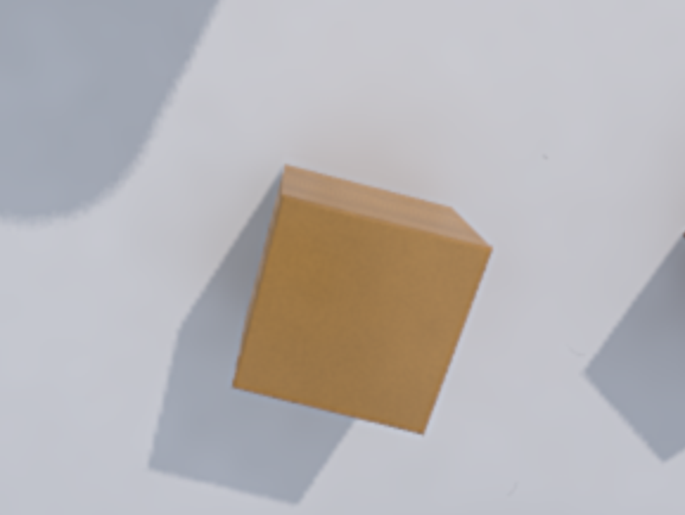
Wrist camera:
(1) what is distance of point (159, 98) to the camera
Solution: 18.9 centimeters.
(2) What distance is the cube at pixel (359, 300) from the camera at?
Solution: 15.9 centimeters.
(3) In this picture, how far from the camera is point (195, 383)?
Solution: 21.1 centimeters.
(4) What is the distance between the camera and point (638, 29)?
Solution: 19.4 centimeters.
(5) For this image, determine the depth of point (126, 112).
Solution: 19.0 centimeters.
(6) please estimate depth for point (190, 229)
Solution: 19.9 centimeters.
